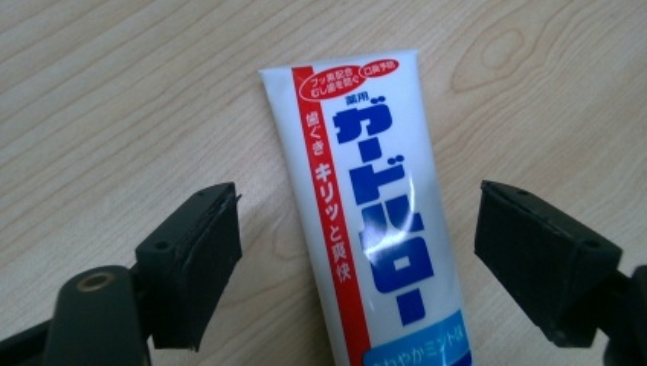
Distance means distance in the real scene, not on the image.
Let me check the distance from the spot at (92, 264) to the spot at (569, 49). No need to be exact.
21 centimeters
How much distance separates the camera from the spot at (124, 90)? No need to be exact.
13 centimeters
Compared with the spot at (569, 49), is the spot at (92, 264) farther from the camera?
no
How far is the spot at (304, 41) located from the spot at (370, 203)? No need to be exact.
8 centimeters
